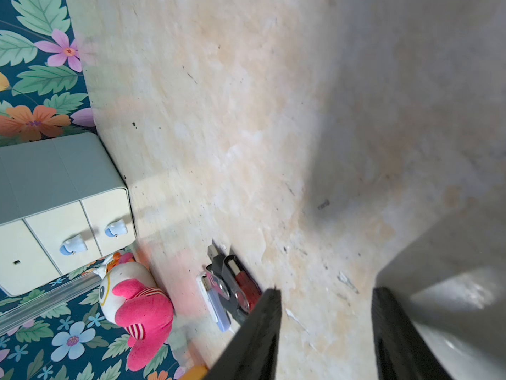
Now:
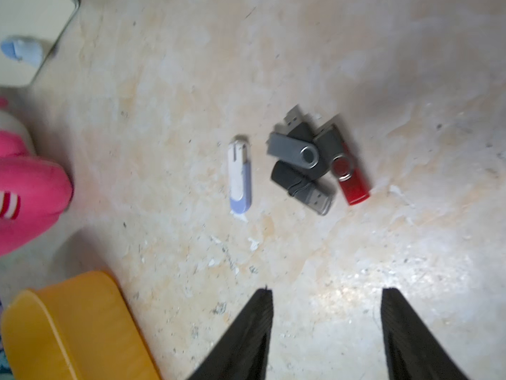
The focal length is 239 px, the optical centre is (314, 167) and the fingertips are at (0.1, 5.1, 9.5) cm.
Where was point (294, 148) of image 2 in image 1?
[216, 283]
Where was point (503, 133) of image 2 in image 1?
[329, 253]
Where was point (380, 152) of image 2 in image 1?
[265, 276]
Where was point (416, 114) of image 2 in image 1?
[267, 239]
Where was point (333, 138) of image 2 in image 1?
[229, 273]
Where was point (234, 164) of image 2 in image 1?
[204, 293]
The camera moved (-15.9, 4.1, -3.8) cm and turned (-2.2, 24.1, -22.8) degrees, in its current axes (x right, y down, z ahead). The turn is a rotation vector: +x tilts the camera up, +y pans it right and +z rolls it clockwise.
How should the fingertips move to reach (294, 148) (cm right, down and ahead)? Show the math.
Same point in image 1: (216, 283)
Lens distortion: small
Without the rotation = (216, 283) rotated by (2.2, -24.1, 22.8) degrees = (11, 226)
Disparity in x = 11 - 294 = -283 px
Pixels from centre = 11 - 314 = -303 px
Depth = (focal length × move right - pixels from centre × move ahead) / disparity = (239 × (-15.9) - (-303) × (-3.8)) / (-283) = (-3800.1 - 1151.4) / (-283) = -4951.5 / (-283) = 17.5 cm
Right of the camera ≈ -1.5 cm
Down from the camera ≈ -1.2 cm
From the fingertips = (right, down, depth) - fingertips = (-1.5, -1.2, 17.5) - (0.1, 5.1, 9.5) = (-1.6, -6.3, 8.0) cm
Is that point where the fingertips would close? no
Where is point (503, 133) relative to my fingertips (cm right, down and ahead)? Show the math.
Same point in image 1: (329, 253)
Lens distortion: small
Without the rotation = (329, 253) rotated by (2.2, -24.1, 22.8) degrees = (191, 228)
Disparity in x = 191 - 503 = -312 px
Pixels from centre = 191 - 314 = -123 px
Depth = (focal length × move right - pixels from centre × move ahead) / disparity = (239 × (-15.9) - (-123) × (-3.8)) / (-312) = (-3800.1 - 467.4) / (-312) = -4267.5 / (-312) = 13.7 cm
Right of the camera ≈ 10.8 cm
Down from the camera ≈ -1.8 cm
From the fingertips = (right, down, depth) - fingertips = (10.8, -1.8, 13.7) - (0.1, 5.1, 9.5) = (10.7, -6.9, 4.2) cm
Is that point where the fingertips would close? no
